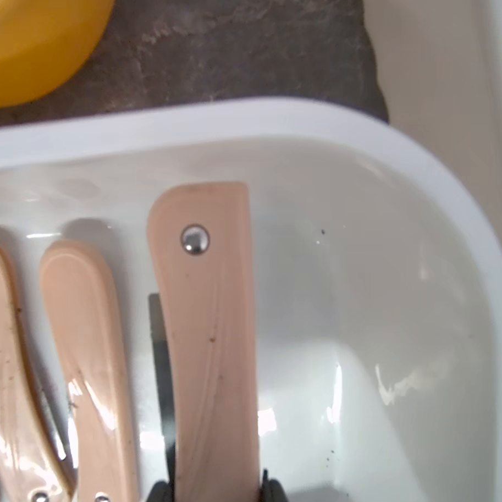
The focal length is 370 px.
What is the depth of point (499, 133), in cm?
6.7
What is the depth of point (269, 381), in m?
0.14
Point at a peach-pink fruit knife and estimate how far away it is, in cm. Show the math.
Pixel: (207, 345)
Opposite edges: (174, 401), (257, 396)
Apparent span = √((257 - 174)² + (401 - 396)²) = 83 px
Real span ≈ 1.9 cm
Depth = focal length × real span / apparent span = 370 × 1.9 / 83 = 8.5 cm
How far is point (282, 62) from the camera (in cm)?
11.9
